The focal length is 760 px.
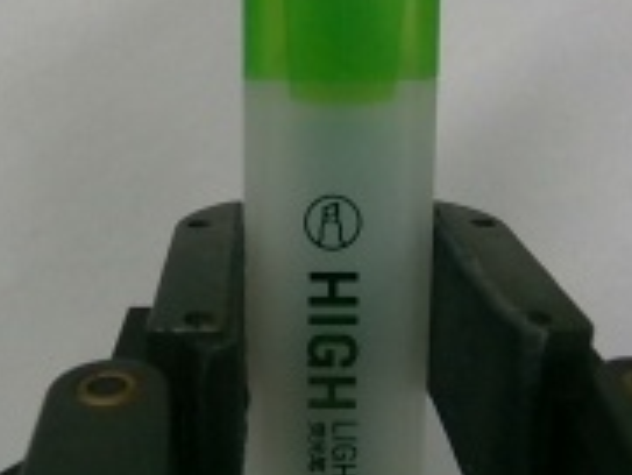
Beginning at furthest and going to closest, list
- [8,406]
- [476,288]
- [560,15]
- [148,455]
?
[560,15] > [8,406] > [476,288] > [148,455]

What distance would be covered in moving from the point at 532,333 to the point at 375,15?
0.118ft

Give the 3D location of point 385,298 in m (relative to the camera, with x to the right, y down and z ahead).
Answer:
(0.008, 0.007, 0.088)

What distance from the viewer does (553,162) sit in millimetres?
170

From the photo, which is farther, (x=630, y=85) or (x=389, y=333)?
(x=630, y=85)

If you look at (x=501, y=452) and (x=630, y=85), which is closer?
(x=501, y=452)

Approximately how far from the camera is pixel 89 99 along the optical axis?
0.180m

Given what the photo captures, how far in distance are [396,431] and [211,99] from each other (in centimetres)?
10.8

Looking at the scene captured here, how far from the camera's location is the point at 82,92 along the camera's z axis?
18.0 centimetres

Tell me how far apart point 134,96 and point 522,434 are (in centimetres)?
13.2

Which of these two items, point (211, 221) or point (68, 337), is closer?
point (211, 221)

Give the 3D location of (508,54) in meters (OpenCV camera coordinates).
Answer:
(0.045, -0.043, 0.178)

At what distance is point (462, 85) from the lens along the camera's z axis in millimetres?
177

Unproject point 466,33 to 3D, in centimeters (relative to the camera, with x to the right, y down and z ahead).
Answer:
(3.5, -4.9, 18.1)

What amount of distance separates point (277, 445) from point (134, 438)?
3.1 centimetres

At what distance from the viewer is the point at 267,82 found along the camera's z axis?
82mm

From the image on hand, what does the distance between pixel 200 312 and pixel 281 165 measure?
1.9cm

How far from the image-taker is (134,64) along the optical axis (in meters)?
0.182

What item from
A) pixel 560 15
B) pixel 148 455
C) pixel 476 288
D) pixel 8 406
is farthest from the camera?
pixel 560 15

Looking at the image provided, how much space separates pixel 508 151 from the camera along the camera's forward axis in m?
0.172

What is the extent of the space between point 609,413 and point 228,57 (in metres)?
0.135

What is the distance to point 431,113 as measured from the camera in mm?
85

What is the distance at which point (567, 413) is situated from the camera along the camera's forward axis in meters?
0.077
